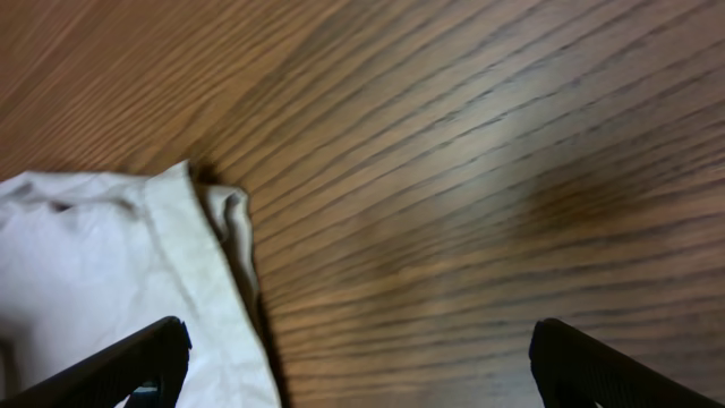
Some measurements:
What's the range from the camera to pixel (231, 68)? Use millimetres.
192 millimeters.
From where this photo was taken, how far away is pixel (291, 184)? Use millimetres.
185 millimeters.
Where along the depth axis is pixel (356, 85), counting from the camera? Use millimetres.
166 millimeters.
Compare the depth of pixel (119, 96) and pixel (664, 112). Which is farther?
Pixel (119, 96).
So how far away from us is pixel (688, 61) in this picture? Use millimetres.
119 millimeters.
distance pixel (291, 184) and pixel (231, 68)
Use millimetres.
70 millimeters.
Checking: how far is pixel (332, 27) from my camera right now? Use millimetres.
167 millimeters.
